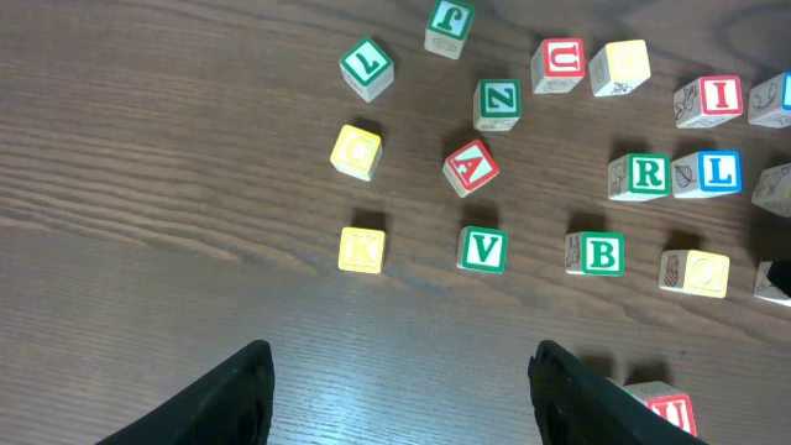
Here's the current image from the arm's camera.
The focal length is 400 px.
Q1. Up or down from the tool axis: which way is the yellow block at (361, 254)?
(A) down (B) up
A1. (A) down

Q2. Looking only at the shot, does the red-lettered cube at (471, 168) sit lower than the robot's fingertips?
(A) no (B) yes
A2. (A) no

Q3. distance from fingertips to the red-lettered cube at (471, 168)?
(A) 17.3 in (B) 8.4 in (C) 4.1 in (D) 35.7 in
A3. (B) 8.4 in

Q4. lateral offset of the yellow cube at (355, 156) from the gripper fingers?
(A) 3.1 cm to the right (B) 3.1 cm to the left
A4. (B) 3.1 cm to the left

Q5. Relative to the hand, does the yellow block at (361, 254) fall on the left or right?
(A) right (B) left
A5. (B) left

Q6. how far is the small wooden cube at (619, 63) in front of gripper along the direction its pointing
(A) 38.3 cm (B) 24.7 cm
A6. (B) 24.7 cm

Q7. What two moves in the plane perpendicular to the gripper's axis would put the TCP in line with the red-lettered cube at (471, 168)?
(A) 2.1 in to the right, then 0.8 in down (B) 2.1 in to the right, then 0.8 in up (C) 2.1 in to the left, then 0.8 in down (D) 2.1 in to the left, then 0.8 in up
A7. (A) 2.1 in to the right, then 0.8 in down

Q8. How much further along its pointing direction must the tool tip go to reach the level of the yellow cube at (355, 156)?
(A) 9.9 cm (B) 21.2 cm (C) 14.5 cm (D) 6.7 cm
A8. (B) 21.2 cm

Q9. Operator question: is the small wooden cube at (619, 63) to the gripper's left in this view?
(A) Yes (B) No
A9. (B) No

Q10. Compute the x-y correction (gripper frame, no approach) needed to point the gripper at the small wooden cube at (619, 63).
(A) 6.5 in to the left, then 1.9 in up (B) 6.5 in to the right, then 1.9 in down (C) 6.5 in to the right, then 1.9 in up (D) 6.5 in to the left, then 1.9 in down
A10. (C) 6.5 in to the right, then 1.9 in up

